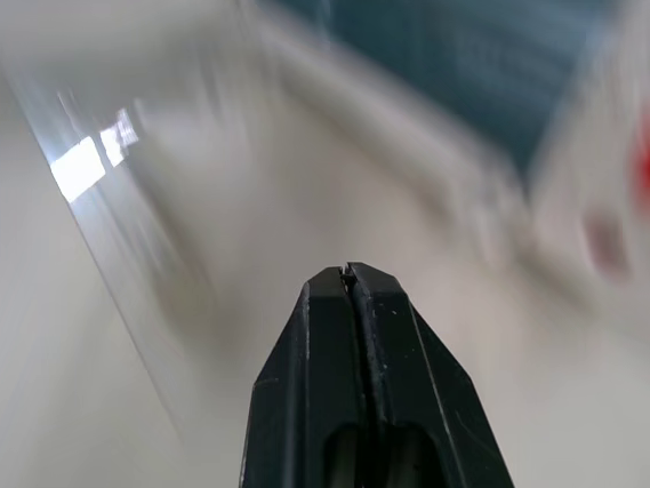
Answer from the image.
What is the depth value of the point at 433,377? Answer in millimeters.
63 millimeters
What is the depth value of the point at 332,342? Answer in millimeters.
66 millimeters
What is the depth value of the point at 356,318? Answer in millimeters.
75 millimeters
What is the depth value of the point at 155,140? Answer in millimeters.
295 millimeters
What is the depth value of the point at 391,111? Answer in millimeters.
228 millimeters
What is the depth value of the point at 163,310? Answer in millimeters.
206 millimeters
